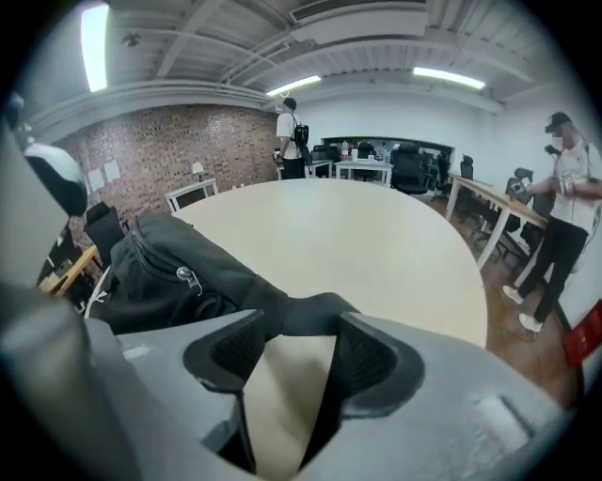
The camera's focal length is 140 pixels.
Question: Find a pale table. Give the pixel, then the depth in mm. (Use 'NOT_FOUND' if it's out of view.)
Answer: (358,234), 249 mm

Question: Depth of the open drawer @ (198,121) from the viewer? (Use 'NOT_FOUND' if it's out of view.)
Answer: NOT_FOUND

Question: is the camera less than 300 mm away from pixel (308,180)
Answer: nope

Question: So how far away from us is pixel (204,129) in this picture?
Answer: 2057 mm

